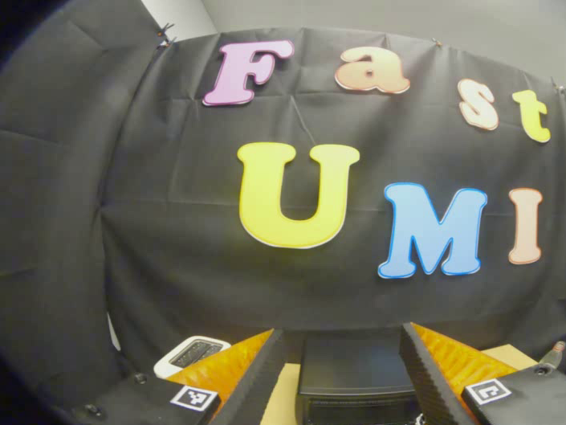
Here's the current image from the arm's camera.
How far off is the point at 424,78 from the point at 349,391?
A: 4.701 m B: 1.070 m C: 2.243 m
B: 1.070 m
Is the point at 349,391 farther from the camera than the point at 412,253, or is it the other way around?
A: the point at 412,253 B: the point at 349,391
A: the point at 412,253
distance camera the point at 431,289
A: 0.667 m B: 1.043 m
A: 0.667 m
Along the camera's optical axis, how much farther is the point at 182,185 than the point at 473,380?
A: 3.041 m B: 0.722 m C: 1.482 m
B: 0.722 m
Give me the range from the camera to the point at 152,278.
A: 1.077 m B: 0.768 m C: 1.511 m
B: 0.768 m
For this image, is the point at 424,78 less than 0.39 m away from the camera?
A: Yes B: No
B: No
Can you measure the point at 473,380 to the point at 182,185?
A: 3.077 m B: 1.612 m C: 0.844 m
C: 0.844 m
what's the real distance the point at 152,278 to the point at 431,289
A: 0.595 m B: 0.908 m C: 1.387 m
B: 0.908 m
